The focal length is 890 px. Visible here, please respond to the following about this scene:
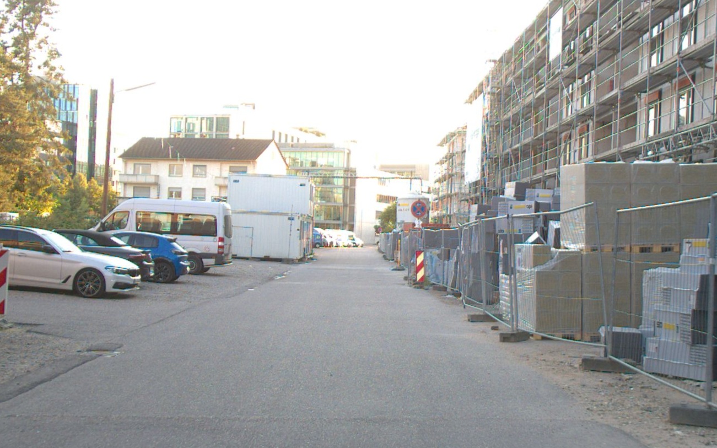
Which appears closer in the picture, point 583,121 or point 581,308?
point 581,308

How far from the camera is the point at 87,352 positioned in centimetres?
1199

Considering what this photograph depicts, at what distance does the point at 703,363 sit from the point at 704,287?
87cm

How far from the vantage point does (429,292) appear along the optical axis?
26.8m

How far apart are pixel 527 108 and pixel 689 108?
23.5 metres

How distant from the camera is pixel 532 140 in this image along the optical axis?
45.6 m

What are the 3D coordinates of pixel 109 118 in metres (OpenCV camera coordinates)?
(-10.56, -4.29, 38.38)

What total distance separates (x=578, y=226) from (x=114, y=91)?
91.3 feet

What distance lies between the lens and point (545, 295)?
14.7 m

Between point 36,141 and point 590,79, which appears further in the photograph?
point 36,141

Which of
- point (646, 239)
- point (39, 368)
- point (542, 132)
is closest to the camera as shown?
point (39, 368)

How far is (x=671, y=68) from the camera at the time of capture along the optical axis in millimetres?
26496

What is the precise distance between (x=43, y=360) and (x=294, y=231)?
150 ft

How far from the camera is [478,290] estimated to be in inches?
749

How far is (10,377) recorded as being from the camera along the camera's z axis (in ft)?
31.6

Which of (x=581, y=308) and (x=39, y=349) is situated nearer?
(x=39, y=349)

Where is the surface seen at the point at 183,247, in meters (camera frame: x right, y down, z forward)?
(-5.43, 0.69, 27.89)

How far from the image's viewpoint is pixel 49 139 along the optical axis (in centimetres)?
6891

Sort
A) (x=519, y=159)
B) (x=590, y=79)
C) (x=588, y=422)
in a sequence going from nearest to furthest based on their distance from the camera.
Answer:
(x=588, y=422)
(x=590, y=79)
(x=519, y=159)

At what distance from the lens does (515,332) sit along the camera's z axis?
14.4 m

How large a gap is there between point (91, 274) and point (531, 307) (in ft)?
36.5

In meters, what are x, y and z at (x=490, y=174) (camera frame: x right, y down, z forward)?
(8.69, -3.07, 58.09)

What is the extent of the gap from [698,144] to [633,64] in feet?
34.3
